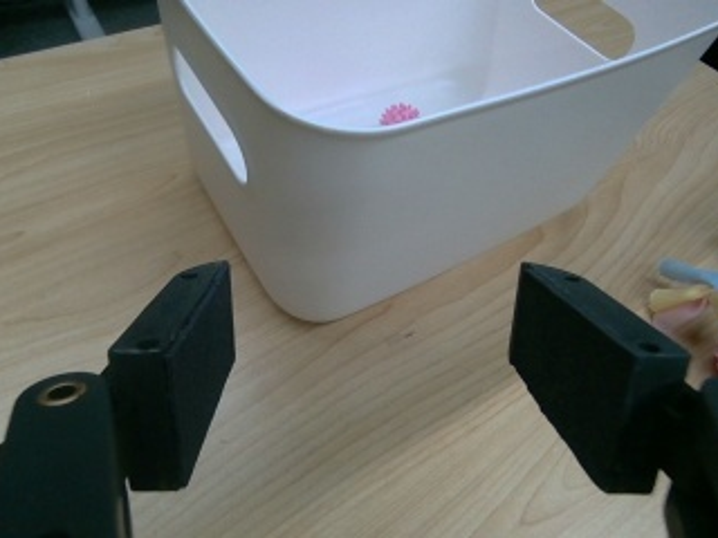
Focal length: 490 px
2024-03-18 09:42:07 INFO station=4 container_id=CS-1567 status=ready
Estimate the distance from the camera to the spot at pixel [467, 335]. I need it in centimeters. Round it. Approximately 29 cm
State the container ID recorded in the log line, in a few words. CS-1567
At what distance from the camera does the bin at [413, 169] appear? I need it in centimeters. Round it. Approximately 18 cm
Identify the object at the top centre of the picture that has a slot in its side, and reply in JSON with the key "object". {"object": "white plastic storage bin"}
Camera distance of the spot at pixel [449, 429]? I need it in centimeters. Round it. Approximately 26 cm
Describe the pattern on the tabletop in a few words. Light wood grain
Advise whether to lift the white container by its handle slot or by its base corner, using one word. Slot
